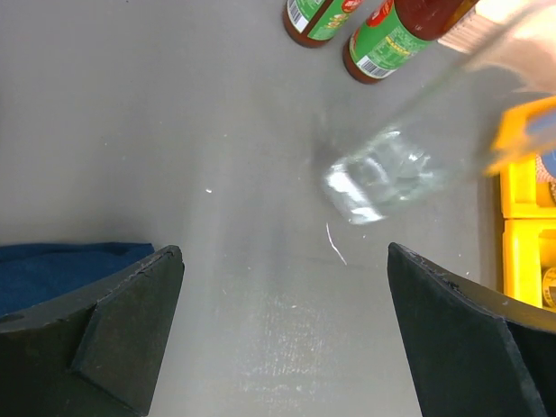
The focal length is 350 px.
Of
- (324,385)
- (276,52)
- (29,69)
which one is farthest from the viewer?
(276,52)

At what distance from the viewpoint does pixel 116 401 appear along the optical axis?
0.094m

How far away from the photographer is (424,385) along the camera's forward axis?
0.353ft

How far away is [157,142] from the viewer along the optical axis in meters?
0.275

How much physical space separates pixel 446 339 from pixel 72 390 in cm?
9.1

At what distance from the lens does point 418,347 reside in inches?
4.45

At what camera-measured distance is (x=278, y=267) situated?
296 millimetres

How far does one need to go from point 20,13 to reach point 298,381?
352mm

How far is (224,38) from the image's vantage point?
30.4cm

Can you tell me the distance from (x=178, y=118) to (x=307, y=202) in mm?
129

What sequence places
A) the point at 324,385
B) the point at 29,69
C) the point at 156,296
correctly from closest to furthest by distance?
the point at 156,296, the point at 29,69, the point at 324,385

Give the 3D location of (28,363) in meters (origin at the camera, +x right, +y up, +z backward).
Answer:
(-0.045, -0.028, -0.063)

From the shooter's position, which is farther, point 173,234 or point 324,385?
point 324,385

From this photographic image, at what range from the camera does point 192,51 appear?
0.293 m

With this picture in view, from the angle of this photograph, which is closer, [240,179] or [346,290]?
[240,179]

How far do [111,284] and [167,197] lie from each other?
7.04 inches

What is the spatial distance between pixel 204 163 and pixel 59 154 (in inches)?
4.04

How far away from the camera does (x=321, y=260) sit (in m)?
0.310

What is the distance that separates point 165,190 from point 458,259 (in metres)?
0.296

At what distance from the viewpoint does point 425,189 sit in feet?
1.174

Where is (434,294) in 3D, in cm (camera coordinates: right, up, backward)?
(4.5, -2.5, -10.0)

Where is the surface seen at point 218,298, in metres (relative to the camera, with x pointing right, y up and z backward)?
(-0.047, -0.071, -0.277)

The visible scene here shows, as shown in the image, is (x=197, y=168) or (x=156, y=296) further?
(x=197, y=168)
